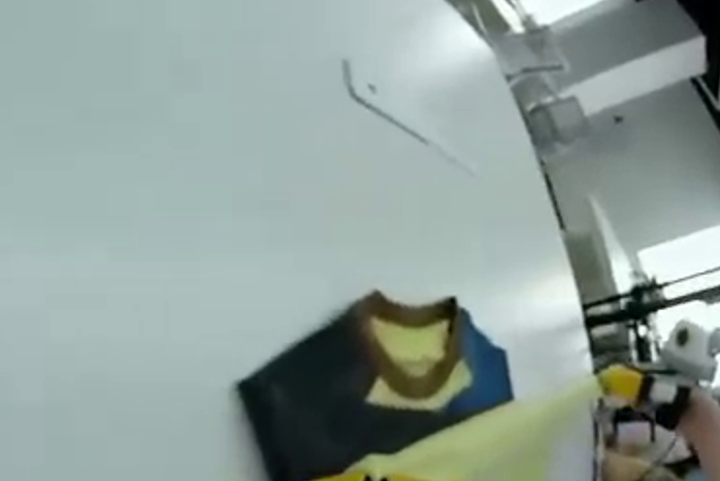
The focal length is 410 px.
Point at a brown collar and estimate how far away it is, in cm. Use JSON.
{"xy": [409, 386], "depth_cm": 28.7}
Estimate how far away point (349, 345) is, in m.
0.25
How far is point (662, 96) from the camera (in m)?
3.79
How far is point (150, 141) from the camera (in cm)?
18.5
